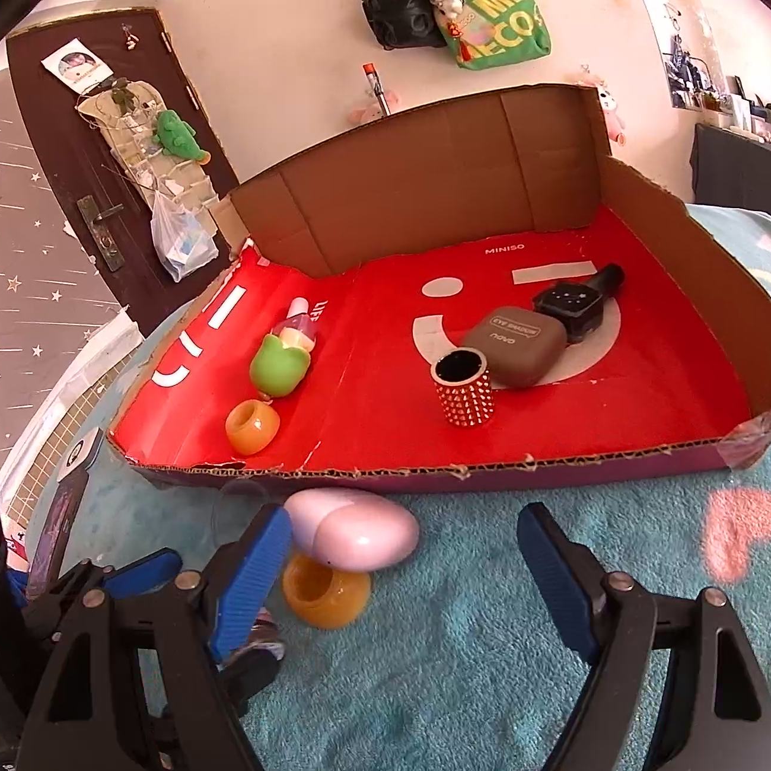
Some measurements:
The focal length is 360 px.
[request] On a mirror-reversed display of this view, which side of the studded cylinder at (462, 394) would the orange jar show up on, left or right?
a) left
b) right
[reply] b) right
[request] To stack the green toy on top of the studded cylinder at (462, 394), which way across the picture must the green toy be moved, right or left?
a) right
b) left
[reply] a) right
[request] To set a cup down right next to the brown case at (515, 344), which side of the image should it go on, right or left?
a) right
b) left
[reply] a) right
